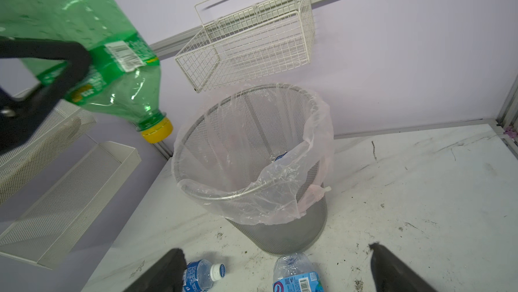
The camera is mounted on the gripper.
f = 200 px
If the robot shifts sideways to the camera's left, does it go toward or away from the barcode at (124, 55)?
1) toward 2) away from
1
Is the gripper's left side, from the camera's view, the side facing the green-labelled bottle at (56, 7)?
1) no 2) yes
2
Suppose the lens faces south horizontally: is the barcode more to the east or west of the image centre?
1) west 2) east
2
